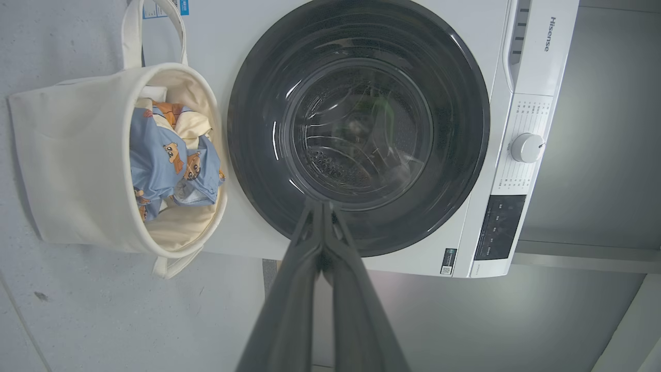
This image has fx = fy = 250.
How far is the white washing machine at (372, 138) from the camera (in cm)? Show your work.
True size ~ 59.7 cm
Endpoints: (226, 138), (545, 138)
Size in pixels = 545 - 226 = 319 px
Depth = focal length * true size / size in pixels = 250 * 59.7 / 319 = 46.8 cm
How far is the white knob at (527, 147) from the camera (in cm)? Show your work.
True size ~ 5.4 cm
Endpoints: (512, 144), (542, 151)
Size in pixels = sqrt((542 - 512)**2 + (151 - 144)**2) = 31 px
Depth = focal length * true size / size in pixels = 250 * 5.4 / 31 = 43.5 cm
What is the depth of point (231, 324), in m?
1.060
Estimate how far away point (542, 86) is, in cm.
43.5
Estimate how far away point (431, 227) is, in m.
0.498
